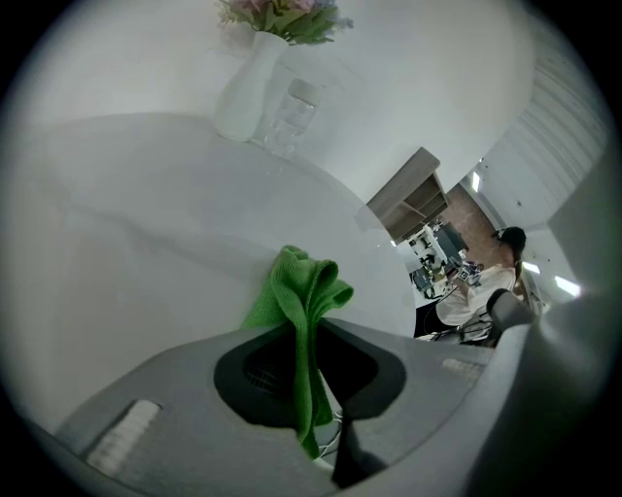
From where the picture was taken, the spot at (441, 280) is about 251cm away.
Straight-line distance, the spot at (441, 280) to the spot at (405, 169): 328cm.
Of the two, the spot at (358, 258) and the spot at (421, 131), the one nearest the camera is the spot at (358, 258).
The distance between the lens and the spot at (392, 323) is 18cm.
